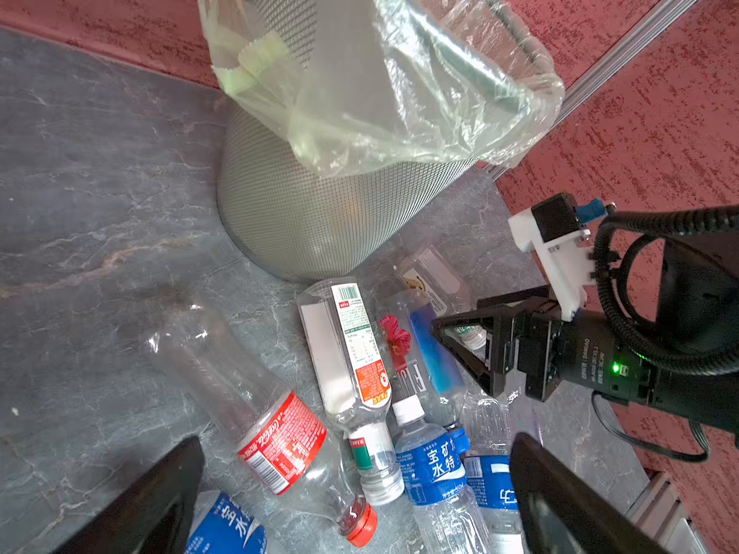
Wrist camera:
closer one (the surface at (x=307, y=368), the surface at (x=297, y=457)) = surface at (x=297, y=457)
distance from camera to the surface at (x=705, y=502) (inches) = 23.7
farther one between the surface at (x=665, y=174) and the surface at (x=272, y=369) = surface at (x=665, y=174)
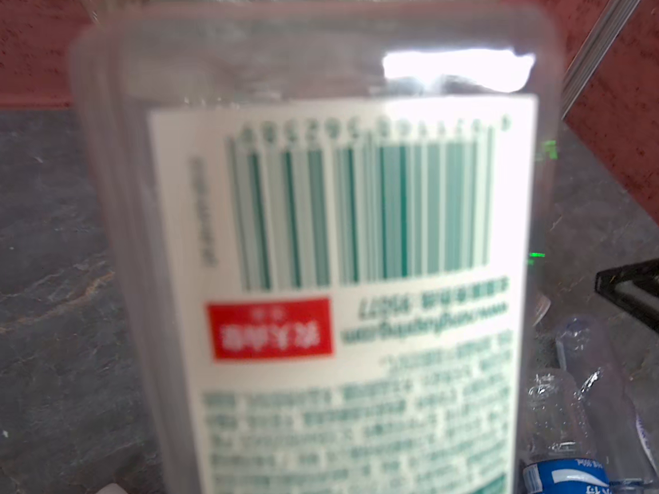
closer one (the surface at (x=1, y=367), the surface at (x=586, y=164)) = surface at (x=1, y=367)
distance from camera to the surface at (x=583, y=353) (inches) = 16.1
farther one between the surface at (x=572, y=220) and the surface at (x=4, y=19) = surface at (x=572, y=220)
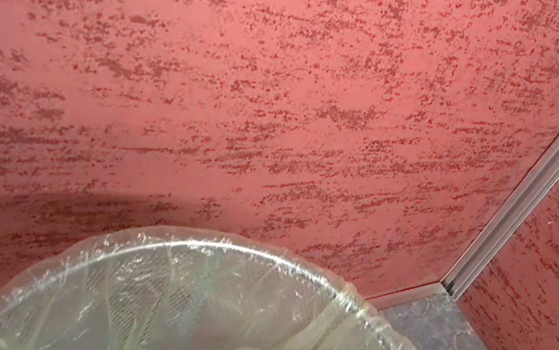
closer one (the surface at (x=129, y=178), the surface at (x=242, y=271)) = surface at (x=242, y=271)
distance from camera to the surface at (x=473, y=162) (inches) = 23.8
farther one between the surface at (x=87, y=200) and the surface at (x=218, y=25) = surface at (x=87, y=200)
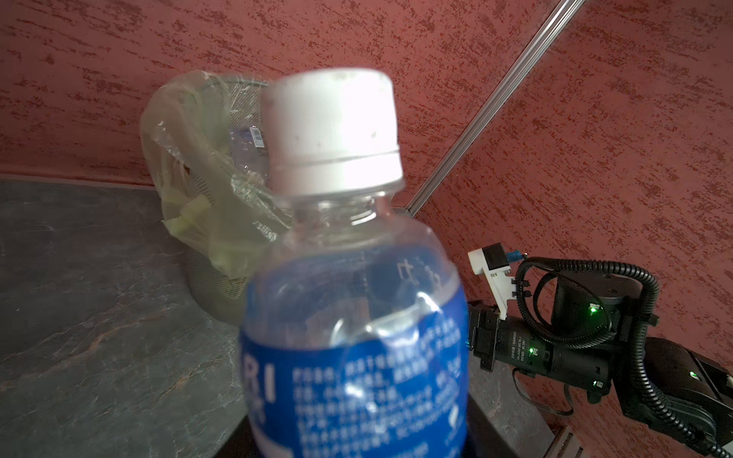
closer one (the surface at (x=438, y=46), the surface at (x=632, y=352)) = surface at (x=632, y=352)
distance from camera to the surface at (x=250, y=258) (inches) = 10.0
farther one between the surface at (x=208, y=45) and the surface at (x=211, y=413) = surface at (x=208, y=45)
